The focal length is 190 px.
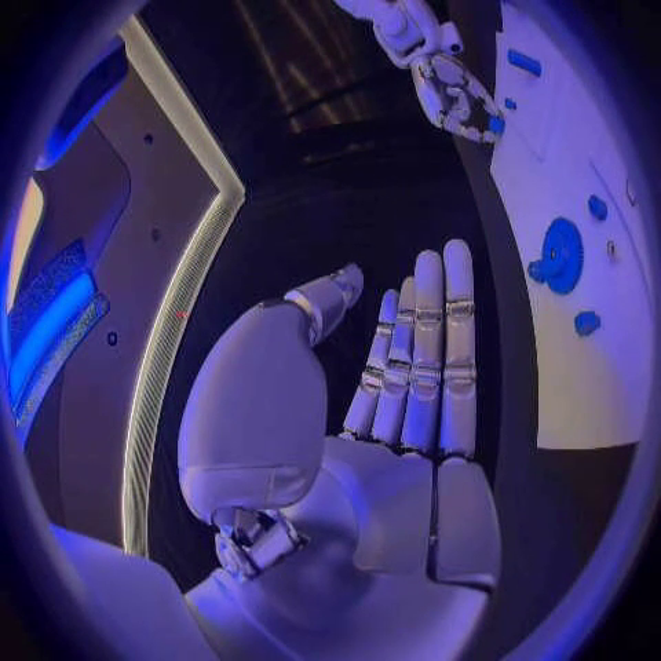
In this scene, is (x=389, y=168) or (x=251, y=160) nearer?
(x=389, y=168)

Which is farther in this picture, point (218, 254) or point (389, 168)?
point (218, 254)

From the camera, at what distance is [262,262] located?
0.90 m

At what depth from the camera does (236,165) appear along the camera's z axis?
1138 millimetres

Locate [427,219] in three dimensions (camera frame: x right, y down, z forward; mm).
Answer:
(375, -356, 633)

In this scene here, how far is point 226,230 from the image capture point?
1186 mm

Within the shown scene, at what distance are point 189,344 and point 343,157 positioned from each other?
52.89 inches

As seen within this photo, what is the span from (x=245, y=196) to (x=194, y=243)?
577 millimetres

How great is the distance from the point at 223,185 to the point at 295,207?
2.313 ft

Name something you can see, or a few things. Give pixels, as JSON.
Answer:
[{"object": "gear", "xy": [561, 255]}]

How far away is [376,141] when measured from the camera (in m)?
0.90

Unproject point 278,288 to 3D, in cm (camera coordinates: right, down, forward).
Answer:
(-24.3, -15.2, 79.4)

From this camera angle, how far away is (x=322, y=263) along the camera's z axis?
752 millimetres

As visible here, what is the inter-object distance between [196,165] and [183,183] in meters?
0.15

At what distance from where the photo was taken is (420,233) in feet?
2.06

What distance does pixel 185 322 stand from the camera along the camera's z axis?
97.6 centimetres

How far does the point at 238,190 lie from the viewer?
122.5 centimetres
